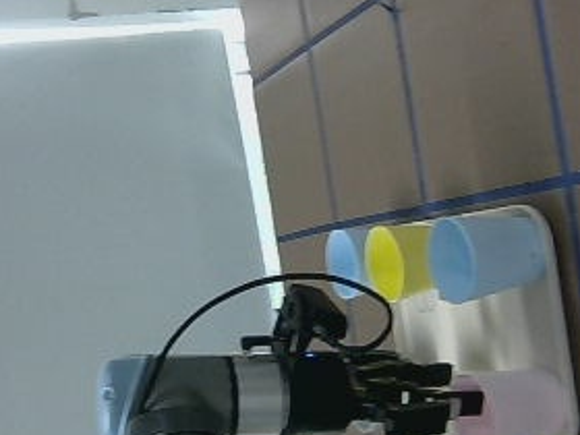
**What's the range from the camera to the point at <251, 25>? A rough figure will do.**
Its depth is about 61 in.

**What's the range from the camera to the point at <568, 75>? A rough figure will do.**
Its depth is about 32 in.

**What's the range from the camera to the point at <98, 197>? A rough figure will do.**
Its depth is about 68 in.

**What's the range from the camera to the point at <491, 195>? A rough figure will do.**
Its depth is about 38 in.

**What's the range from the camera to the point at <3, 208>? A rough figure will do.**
Its depth is about 66 in.

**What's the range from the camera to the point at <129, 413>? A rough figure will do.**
Its depth is about 30 in.

